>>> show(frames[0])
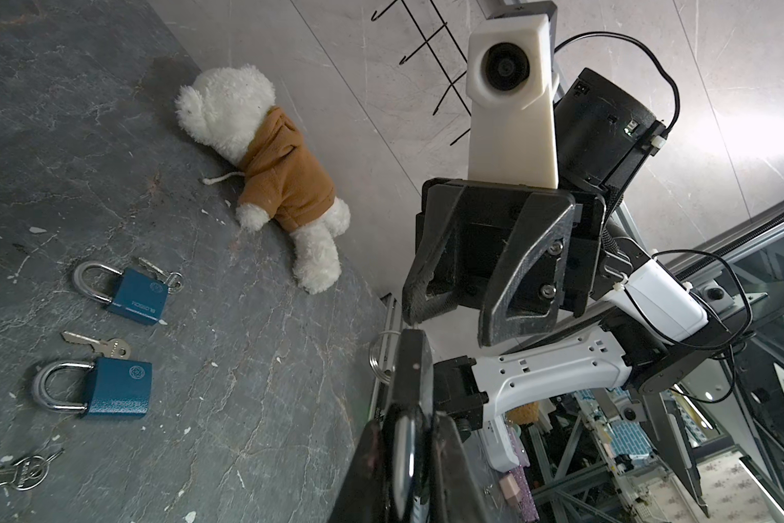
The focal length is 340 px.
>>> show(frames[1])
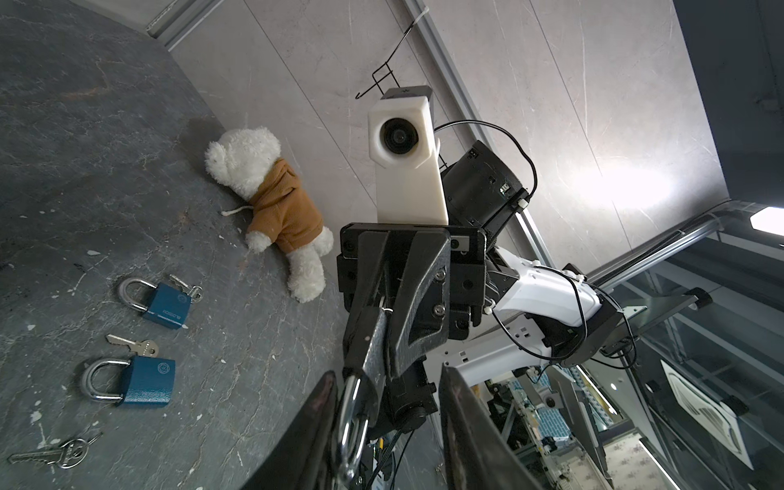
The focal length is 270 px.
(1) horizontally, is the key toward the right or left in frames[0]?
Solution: left
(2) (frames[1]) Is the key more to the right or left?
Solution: left
